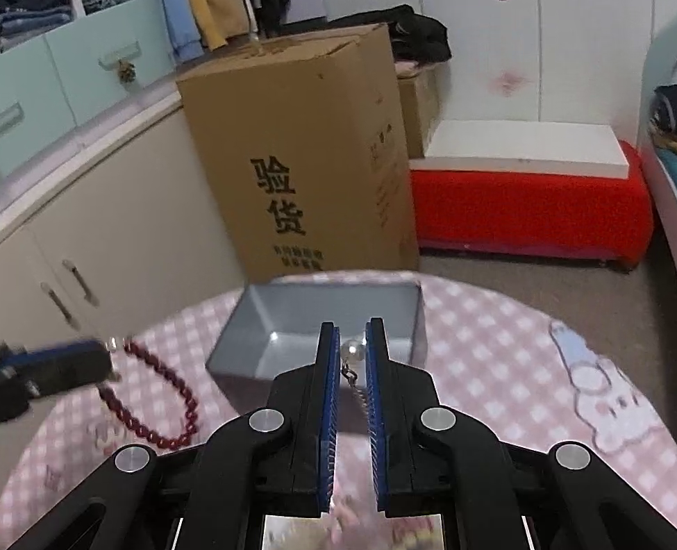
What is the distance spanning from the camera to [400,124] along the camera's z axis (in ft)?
3.61

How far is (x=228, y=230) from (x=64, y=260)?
0.54 metres

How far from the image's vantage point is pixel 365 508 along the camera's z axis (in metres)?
0.26

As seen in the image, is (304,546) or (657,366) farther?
(657,366)

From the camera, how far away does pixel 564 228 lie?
46.97 inches

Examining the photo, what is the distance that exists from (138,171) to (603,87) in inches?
57.02

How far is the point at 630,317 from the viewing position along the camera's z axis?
109.3 cm

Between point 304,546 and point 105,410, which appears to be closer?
point 304,546

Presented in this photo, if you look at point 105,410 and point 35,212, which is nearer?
point 105,410

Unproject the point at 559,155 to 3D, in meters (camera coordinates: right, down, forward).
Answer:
(0.664, -0.348, 1.133)

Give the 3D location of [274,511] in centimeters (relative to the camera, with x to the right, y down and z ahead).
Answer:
(-1.2, 4.4, 7.0)

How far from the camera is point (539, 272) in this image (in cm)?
133.1

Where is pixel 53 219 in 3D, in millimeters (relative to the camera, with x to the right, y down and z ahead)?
(-568, -98, 714)

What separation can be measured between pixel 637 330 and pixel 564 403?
3.464 ft

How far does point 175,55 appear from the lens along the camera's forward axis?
100.8cm

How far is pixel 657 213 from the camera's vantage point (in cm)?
113.8

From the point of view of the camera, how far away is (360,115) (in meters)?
0.85

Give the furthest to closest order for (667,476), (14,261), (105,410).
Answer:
(14,261) → (105,410) → (667,476)

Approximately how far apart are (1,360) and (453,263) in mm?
1416

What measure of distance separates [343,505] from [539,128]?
4.594 feet

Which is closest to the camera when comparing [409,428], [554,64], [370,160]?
[409,428]

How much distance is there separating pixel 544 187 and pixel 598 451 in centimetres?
105.0

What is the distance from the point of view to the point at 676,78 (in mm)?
983
